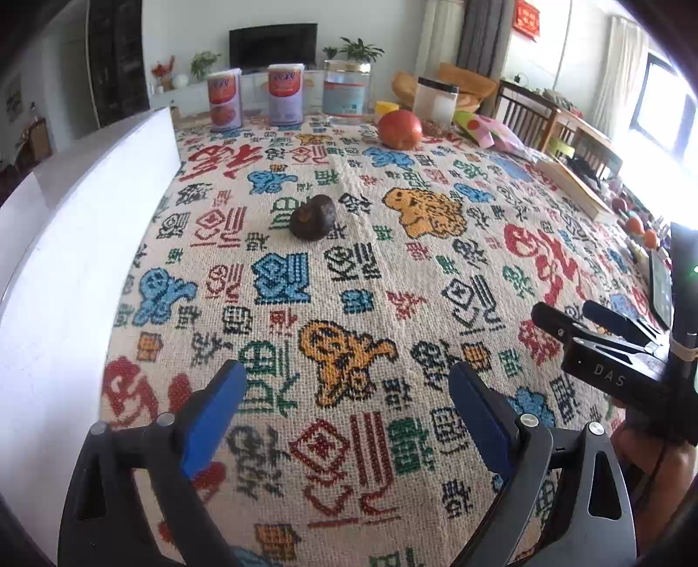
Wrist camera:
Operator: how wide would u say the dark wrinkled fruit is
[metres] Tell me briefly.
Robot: I'd say 0.041 m.
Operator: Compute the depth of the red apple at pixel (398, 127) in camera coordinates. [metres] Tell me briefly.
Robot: About 0.336 m.
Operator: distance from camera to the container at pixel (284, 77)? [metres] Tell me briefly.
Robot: Looks like 0.341 m.
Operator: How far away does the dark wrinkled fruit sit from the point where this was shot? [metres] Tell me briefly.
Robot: About 0.210 m from the camera.
